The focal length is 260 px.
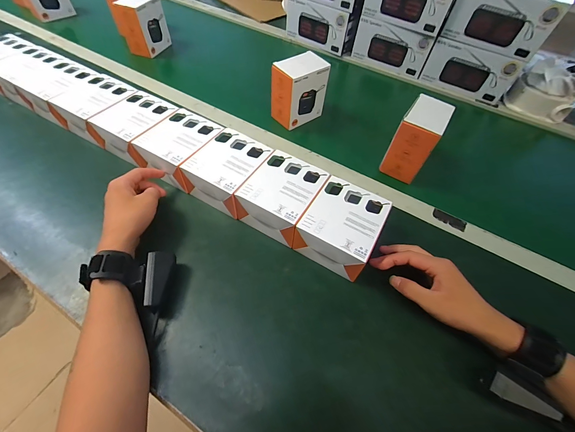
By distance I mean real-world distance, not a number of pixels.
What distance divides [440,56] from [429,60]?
0.02 meters

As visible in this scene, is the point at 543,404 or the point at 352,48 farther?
the point at 352,48

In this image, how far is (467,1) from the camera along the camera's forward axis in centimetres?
54.9

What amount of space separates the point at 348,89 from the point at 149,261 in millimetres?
748

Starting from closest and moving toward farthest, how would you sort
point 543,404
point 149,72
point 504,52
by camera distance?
1. point 543,404
2. point 504,52
3. point 149,72

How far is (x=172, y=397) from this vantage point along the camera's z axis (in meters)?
0.28

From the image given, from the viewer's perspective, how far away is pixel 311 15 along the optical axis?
0.71m

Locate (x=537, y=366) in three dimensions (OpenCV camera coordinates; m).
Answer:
(0.261, 0.156, 0.275)

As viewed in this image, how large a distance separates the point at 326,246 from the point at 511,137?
0.63m

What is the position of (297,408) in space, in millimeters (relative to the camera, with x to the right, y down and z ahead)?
(11, 210, 288)

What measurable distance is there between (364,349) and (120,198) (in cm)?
36.0

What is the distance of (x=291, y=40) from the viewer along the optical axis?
790 millimetres

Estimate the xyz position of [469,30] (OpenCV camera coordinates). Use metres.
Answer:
(0.397, -0.404, 0.576)

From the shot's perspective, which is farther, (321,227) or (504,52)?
(504,52)

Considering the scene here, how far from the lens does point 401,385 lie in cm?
30.4

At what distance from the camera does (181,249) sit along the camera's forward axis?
14.70 inches

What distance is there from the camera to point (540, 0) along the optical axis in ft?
1.61

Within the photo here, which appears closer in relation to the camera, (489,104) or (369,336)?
(369,336)

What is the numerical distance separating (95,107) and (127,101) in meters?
0.05

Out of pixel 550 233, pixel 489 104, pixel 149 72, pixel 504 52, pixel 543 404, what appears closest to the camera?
pixel 543 404

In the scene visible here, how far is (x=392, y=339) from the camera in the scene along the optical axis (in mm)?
328

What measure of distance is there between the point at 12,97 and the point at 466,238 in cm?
88.2

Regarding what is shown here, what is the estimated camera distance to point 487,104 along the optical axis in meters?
0.65
